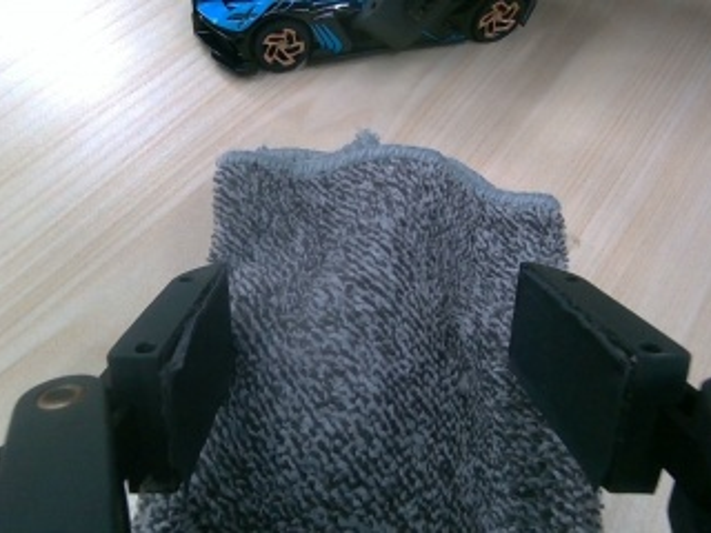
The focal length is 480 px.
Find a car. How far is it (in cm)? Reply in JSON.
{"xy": [269, 36], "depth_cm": 18.4}
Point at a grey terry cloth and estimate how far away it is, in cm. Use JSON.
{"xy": [381, 436], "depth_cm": 8.9}
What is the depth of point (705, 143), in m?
0.181
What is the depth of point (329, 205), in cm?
12.4
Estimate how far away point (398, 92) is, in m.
0.192
